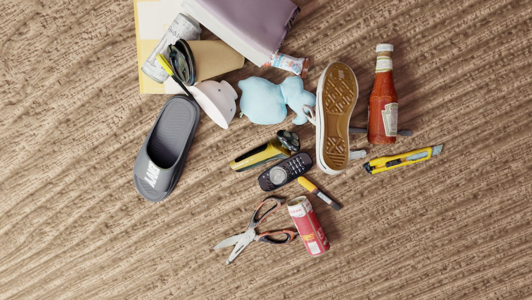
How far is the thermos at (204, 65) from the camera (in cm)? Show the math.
Opposite edges: (174, 74), (237, 52)
Actual size parallel to the image plane ≈ 13.5 cm
Apparent size = √((237 − 174)² + (74 − 52)²) = 67 px
Focal length ≈ 380 px
Depth = focal length × actual size ÷ apparent size = 380 × 13.5 ÷ 67 = 76.6 cm
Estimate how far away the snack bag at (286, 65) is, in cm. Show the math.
Opposite edges: (263, 64), (306, 76)
Actual size parallel to the image plane ≈ 9.5 cm
Apparent size = √((306 − 263)² + (76 − 64)²) = 45 px
Depth = focal length × actual size ÷ apparent size = 380 × 9.5 ÷ 45 = 80.2 cm
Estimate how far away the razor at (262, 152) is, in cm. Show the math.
Opposite edges: (236, 171), (296, 133)
Actual size parallel to the image plane ≈ 15.9 cm
Apparent size = √((296 − 236)² + (171 − 133)²) = 71 px
Depth = focal length × actual size ÷ apparent size = 380 × 15.9 ÷ 71 = 85.1 cm
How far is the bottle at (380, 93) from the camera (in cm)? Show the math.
Opposite edges: (385, 43), (381, 144)
Actual size parallel to the image plane ≈ 21.0 cm
Apparent size = √((385 − 381)² + (144 − 43)²) = 101 px
Depth = focal length × actual size ÷ apparent size = 380 × 21.0 ÷ 101 = 79.0 cm
